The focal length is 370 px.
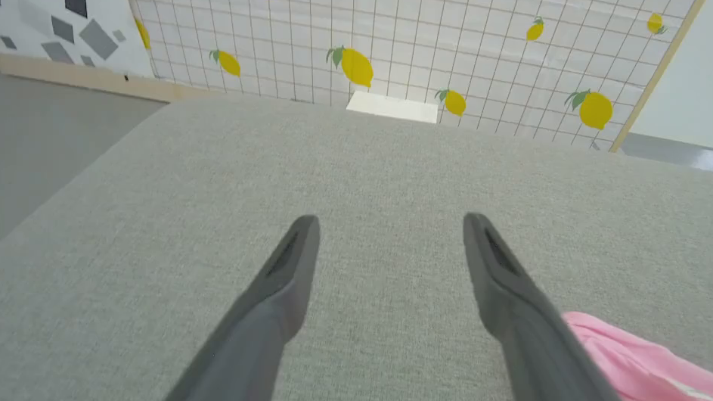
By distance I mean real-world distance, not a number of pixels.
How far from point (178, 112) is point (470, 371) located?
41.3 cm

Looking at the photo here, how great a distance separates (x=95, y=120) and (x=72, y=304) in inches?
39.60

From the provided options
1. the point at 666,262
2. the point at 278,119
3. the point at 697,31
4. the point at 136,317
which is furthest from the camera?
the point at 697,31

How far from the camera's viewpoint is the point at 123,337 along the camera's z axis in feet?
0.743

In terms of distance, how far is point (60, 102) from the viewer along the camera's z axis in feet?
3.596

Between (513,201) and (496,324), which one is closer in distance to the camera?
(496,324)

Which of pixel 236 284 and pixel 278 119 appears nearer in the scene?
pixel 236 284

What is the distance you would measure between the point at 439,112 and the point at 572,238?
2.268 feet

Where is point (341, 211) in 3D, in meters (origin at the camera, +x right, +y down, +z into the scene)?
(-0.013, 0.008, 0.307)

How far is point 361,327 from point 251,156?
0.208 metres

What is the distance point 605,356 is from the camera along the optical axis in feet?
0.624

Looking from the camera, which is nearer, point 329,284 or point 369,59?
point 329,284

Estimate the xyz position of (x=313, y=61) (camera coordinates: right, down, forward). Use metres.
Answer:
(-0.108, -0.347, 0.921)

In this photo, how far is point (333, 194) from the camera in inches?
12.70

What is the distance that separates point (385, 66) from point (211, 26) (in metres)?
0.440

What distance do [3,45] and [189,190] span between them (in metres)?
1.257

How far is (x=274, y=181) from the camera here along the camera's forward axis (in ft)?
1.096

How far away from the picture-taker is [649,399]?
0.610 ft

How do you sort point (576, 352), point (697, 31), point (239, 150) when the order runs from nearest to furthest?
point (576, 352), point (239, 150), point (697, 31)

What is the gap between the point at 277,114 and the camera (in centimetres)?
43.3

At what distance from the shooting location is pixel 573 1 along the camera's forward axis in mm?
714

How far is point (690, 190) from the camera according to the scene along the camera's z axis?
0.365 meters

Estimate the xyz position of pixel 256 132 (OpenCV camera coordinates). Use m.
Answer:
(-0.106, -0.074, 0.397)
